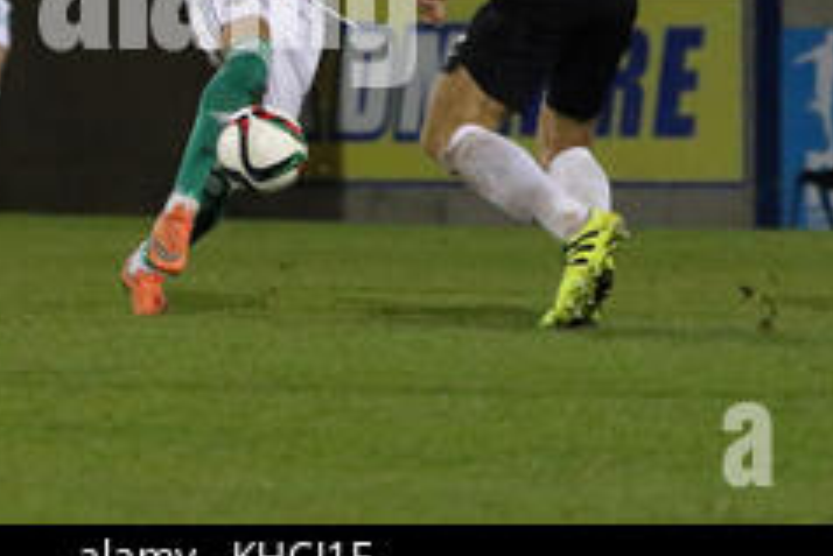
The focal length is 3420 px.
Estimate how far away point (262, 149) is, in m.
10.445
